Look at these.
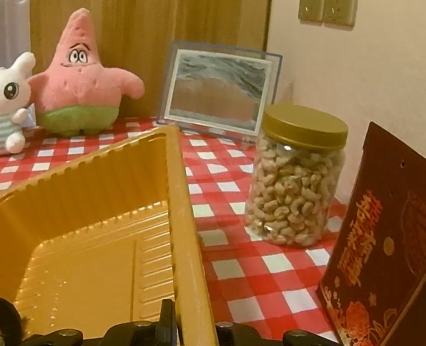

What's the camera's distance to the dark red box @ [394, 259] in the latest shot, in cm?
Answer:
18.8
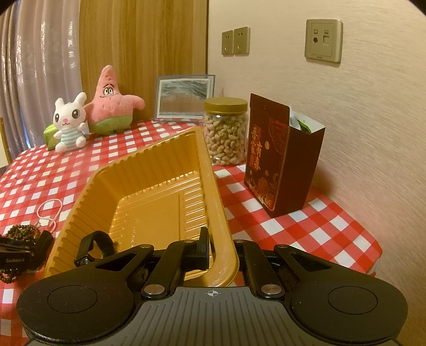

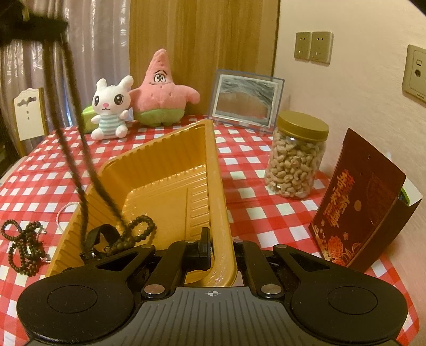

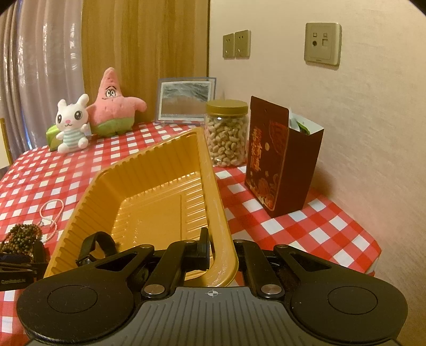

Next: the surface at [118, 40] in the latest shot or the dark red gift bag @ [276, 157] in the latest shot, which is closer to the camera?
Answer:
dark red gift bag @ [276, 157] in the latest shot
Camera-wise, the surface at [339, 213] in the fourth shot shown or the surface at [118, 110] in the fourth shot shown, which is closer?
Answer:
surface at [339, 213] in the fourth shot shown
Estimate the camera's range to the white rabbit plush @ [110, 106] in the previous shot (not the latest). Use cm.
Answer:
45.2
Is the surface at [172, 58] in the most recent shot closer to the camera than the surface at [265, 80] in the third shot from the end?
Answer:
no
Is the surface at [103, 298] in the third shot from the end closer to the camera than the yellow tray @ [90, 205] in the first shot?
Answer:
yes
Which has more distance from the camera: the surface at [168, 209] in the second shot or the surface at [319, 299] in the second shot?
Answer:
surface at [168, 209] in the second shot
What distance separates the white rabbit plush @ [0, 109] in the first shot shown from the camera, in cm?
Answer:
47.4
